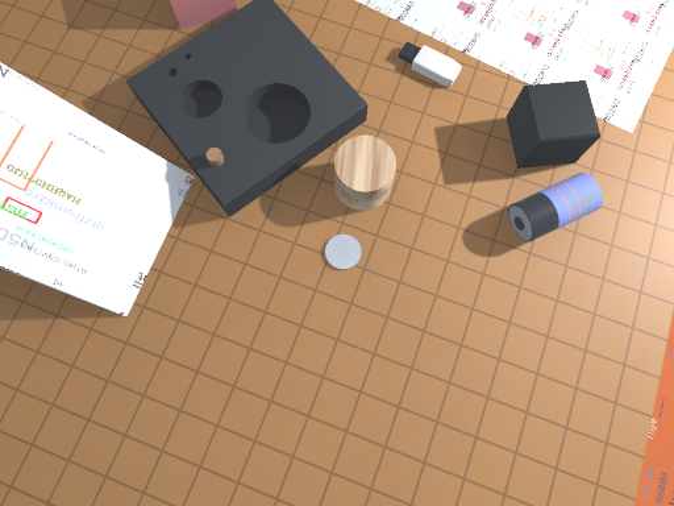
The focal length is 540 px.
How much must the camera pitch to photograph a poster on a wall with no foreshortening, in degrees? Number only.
74
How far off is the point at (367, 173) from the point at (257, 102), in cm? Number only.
9.9
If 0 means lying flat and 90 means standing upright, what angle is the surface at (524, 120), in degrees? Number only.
90
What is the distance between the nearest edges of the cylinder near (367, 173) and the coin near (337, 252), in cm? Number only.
1.9
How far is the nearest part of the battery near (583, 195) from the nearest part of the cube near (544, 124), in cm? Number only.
1.3
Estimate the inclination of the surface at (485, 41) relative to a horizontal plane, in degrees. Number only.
0
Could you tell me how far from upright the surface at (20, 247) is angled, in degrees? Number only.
51
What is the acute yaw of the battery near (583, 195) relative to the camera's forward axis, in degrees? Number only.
64
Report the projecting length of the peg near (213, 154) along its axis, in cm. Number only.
0.7
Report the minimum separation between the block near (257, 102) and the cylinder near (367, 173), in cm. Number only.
1.6
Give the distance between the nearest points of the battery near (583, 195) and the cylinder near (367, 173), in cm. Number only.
7.5
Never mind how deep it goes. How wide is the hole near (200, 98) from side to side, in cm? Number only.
2.8
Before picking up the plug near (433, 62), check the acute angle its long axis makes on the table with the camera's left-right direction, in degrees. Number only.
31
